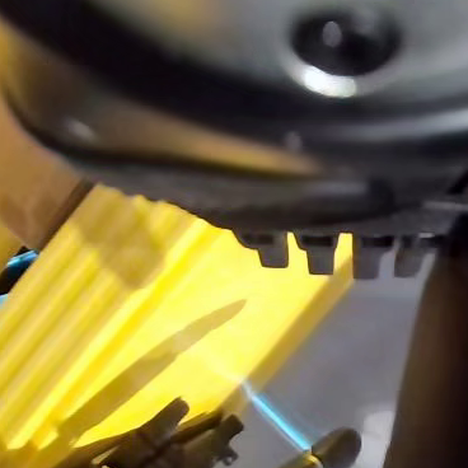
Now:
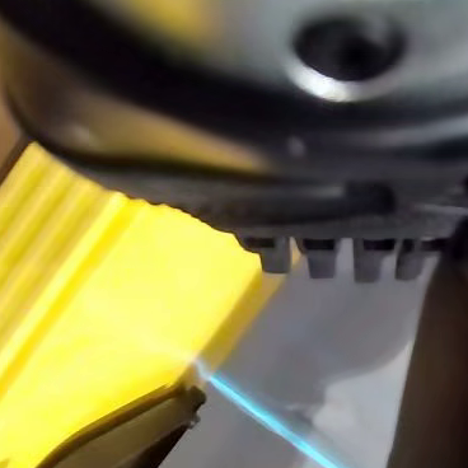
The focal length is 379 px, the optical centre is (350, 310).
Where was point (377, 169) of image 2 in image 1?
on the gripper
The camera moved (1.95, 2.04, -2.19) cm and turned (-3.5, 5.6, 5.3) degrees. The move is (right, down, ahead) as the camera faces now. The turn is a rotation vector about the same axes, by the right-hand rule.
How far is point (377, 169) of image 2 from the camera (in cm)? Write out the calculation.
Same point in image 1: it moves with the camera, so can't triangulate
Depth by eye ≈ 4.7 cm
